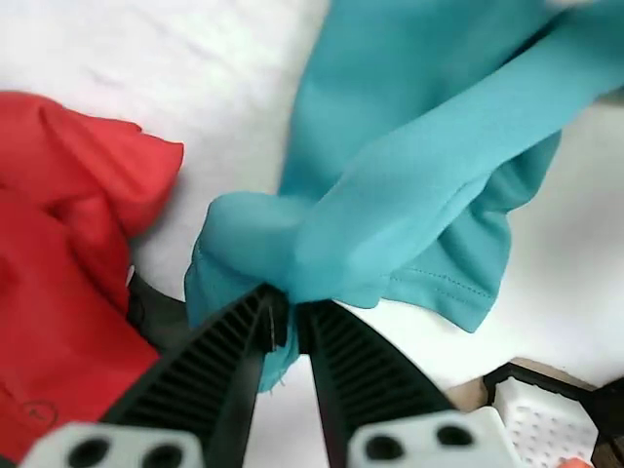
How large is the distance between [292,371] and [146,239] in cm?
10.0

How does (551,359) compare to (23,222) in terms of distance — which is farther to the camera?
(551,359)

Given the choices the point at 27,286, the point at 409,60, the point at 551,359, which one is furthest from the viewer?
the point at 551,359

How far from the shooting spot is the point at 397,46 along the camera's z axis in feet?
0.527

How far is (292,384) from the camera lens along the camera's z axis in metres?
0.236

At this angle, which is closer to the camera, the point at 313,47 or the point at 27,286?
the point at 27,286

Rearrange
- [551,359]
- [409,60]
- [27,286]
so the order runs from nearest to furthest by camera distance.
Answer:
[27,286], [409,60], [551,359]

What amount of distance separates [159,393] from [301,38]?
0.129m

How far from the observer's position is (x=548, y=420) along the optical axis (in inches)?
8.94

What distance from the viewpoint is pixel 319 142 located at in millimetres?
169

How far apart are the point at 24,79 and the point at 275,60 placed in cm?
9.7

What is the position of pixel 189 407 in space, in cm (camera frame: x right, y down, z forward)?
(-2.3, 3.3, 8.4)

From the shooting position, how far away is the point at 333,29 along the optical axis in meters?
0.159

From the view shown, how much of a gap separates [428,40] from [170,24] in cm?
9.4

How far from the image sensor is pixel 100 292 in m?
0.136

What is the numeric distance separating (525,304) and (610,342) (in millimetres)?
54

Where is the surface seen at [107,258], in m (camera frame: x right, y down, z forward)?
(-0.064, 0.008, 0.139)

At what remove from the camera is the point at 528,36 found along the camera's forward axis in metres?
0.157

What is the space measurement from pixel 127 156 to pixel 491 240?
5.91 inches

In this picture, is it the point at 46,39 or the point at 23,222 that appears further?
the point at 46,39

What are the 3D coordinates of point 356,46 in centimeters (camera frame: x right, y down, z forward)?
(1.6, -6.8, 16.1)

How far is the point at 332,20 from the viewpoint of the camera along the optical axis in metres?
0.158

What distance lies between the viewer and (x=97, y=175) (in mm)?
132
